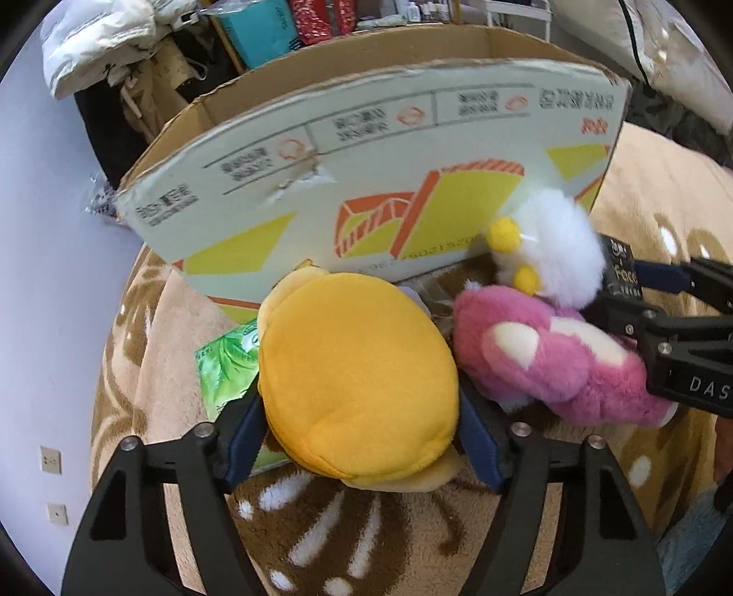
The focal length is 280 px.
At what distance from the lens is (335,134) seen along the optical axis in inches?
3.00

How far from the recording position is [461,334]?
0.110 meters

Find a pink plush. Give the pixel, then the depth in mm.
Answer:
(555, 367), 79 mm

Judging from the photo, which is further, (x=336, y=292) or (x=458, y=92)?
(x=336, y=292)

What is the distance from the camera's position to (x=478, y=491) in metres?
0.108

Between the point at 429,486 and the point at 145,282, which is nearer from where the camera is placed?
the point at 429,486

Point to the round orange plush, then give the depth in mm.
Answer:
(358, 372), 90 mm

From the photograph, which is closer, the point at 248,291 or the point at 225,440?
the point at 225,440

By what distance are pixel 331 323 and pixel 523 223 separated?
0.090 meters

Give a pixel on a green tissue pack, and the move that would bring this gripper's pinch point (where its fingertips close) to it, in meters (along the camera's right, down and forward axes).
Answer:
[225, 372], offset (-0.067, 0.001, -0.006)

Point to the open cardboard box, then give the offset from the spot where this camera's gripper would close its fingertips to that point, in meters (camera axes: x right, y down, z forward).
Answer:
[367, 161], offset (0.002, -0.081, -0.043)

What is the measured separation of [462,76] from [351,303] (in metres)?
0.087

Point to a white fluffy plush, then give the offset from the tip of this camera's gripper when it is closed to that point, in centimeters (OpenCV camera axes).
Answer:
(555, 248), offset (7.9, -5.5, -3.5)

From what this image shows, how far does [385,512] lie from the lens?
112mm

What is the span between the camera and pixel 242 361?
125mm

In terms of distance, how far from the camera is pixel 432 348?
10.0 cm

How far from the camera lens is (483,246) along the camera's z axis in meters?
0.146

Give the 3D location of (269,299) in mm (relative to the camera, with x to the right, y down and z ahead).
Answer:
(-39, 0, 115)

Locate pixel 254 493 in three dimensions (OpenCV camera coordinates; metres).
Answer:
(-0.061, 0.109, 0.123)

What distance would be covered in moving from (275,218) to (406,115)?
0.196 feet

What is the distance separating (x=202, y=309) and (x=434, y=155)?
183 millimetres

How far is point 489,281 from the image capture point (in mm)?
151
